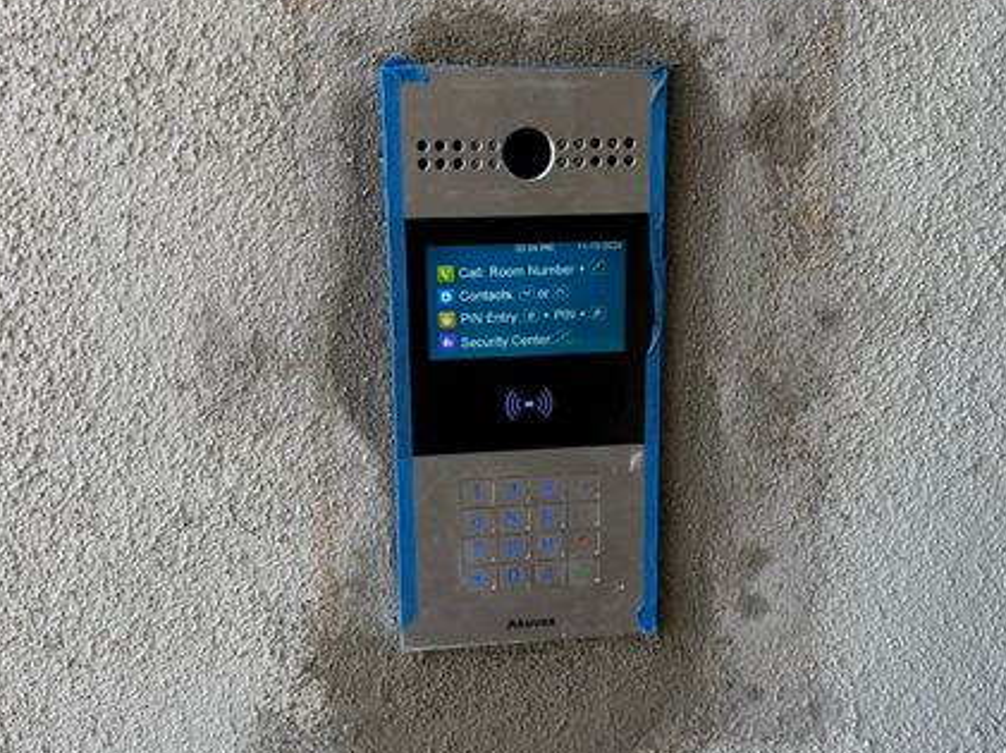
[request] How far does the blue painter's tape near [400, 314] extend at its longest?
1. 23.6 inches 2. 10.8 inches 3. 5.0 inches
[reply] 2
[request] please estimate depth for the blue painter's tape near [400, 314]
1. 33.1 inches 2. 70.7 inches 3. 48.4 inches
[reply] 1
